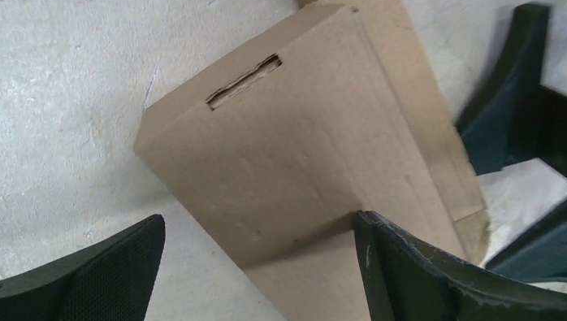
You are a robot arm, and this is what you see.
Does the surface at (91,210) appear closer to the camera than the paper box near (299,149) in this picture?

no

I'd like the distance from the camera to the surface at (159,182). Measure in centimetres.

17.7 centimetres or so.

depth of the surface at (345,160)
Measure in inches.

It's about 5.3 inches away.

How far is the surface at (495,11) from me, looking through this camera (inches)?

About 8.9 inches.

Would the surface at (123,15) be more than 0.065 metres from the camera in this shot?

yes

